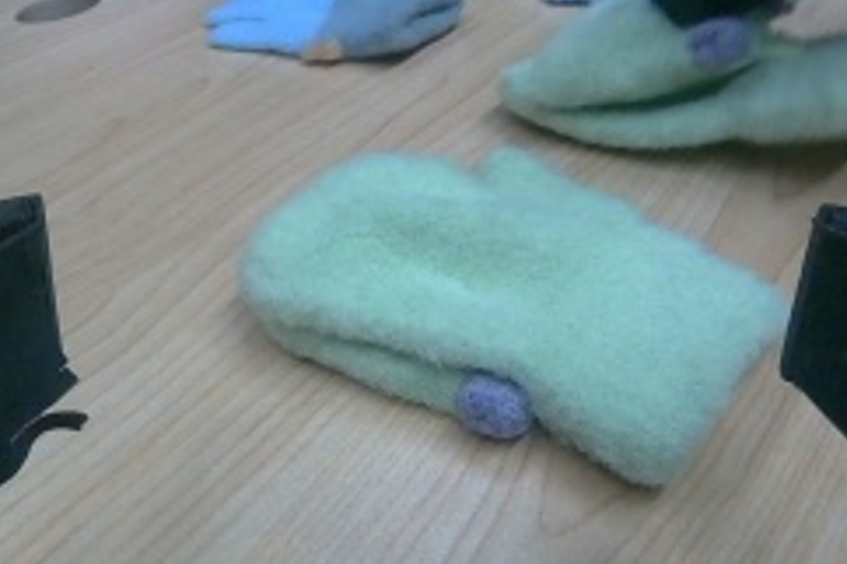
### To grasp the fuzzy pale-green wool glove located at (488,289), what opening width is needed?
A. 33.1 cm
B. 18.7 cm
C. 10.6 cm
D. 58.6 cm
C

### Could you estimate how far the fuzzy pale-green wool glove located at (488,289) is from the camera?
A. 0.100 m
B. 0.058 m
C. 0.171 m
C

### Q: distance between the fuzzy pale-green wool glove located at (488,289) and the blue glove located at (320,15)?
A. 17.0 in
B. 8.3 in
B

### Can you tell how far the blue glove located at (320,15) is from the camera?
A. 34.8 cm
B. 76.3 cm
A

